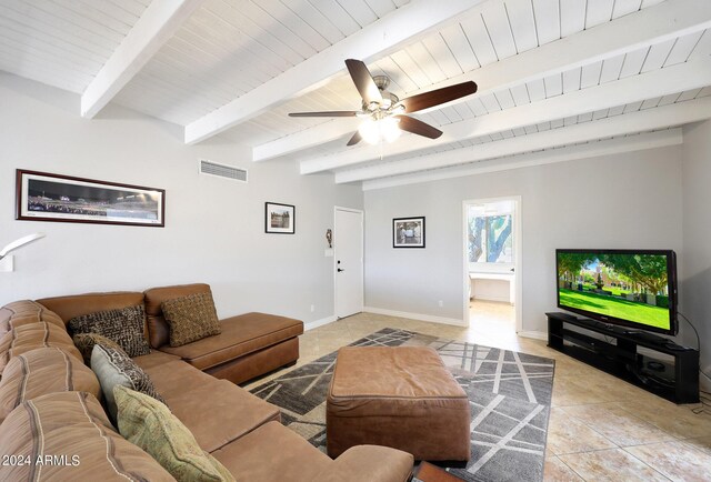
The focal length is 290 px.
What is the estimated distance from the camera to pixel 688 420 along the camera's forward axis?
2.16m

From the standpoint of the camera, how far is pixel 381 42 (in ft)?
5.25

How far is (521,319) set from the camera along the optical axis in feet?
13.7

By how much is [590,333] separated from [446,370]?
2.99 m

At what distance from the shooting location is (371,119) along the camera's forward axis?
6.91 ft

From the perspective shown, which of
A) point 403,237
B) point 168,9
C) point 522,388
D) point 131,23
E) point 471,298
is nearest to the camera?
point 168,9

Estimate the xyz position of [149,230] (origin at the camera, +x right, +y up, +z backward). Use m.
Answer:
(-2.02, 0.10, -2.82)

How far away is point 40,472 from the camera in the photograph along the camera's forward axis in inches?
21.1

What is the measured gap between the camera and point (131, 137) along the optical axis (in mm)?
2713

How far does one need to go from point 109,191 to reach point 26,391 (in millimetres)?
2271

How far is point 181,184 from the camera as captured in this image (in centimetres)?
307

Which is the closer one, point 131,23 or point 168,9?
point 168,9

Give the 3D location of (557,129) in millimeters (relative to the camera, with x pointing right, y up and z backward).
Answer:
(2282, 1264, -3258)

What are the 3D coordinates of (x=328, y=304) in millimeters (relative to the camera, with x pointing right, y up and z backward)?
(-464, -1089, -4906)

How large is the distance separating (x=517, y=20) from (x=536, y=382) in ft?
9.62

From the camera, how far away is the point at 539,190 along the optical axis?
13.4 feet

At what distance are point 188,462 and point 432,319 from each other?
4.68 m

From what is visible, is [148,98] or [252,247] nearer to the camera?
[148,98]

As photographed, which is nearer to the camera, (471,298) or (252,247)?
(252,247)

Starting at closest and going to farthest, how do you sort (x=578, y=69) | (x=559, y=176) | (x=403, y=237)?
(x=578, y=69), (x=559, y=176), (x=403, y=237)

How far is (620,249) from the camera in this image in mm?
3357

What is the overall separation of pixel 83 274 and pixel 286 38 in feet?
8.25

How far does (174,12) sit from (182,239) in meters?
2.24
